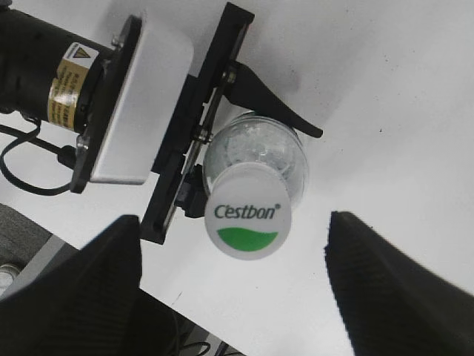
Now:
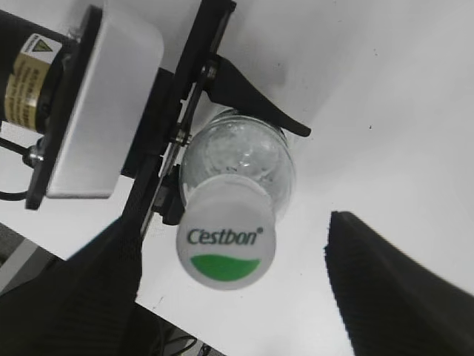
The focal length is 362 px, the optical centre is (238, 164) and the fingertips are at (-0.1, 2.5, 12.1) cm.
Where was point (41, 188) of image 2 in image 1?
[85, 174]
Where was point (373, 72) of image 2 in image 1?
[383, 78]
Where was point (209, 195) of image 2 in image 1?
[232, 177]
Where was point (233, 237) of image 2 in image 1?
[254, 212]
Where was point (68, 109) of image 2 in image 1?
[111, 105]
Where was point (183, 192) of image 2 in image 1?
[206, 183]
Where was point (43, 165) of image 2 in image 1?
[87, 154]
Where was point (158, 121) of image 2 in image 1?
[184, 121]
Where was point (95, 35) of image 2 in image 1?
[136, 41]
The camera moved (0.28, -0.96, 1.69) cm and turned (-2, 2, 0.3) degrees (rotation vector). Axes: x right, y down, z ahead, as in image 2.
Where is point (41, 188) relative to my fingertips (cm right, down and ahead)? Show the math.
Same point in image 1: (85, 174)
Lens distortion: small
Without the rotation = (85, 174) rotated by (2, -2, -0.3) degrees = (70, 162)
Shift in x = 70 - 41 = 29 px
Pixels from centre = 70 - 238 = -168 px
Depth = (focal length × move right - pixels from centre × move ahead) / shift = (362 × 0.28 - (-168) × 1.69) / 29 = (101.36 - (-283.92)) / 29 = 385.28 / 29 = 13.3 cm
Right of the camera = (x - centre x) × depth / focal length = (41 - 238) × 13.3 / 362 = -7.2 cm
Down from the camera = (y - centre y) × depth / focal length = (188 - 164) × 13.3 / 362 = 0.9 cm
From the fingertips = (right, down, depth) - fingertips = (-7.2, 0.9, 13.3) - (-0.1, 2.5, 12.1) = (-7.1, -1.6, 1.2) cm
Between the fingers? no
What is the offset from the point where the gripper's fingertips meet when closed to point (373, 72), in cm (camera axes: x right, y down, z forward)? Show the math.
Same point in image 1: (383, 78)
Lens distortion: small
Without the rotation = (383, 78) rotated by (2, -2, -0.3) degrees = (369, 65)
Shift in y = 65 - 72 = -7 px, too small to triangulate
Depth ≈ 26.0 cm
Right of the camera = (x - centre x) × depth / focal length = (373 - 238) × 26.0 / 362 = 9.7 cm
Down from the camera = (y - centre y) × depth / focal length = (72 - 164) × 26.0 / 362 = -6.6 cm
From the fingertips = (right, down, depth) - fingertips = (9.7, -6.6, 26.0) - (-0.1, 2.5, 12.1) = (9.8, -9.1, 13.9) cm
Between the fingers? no
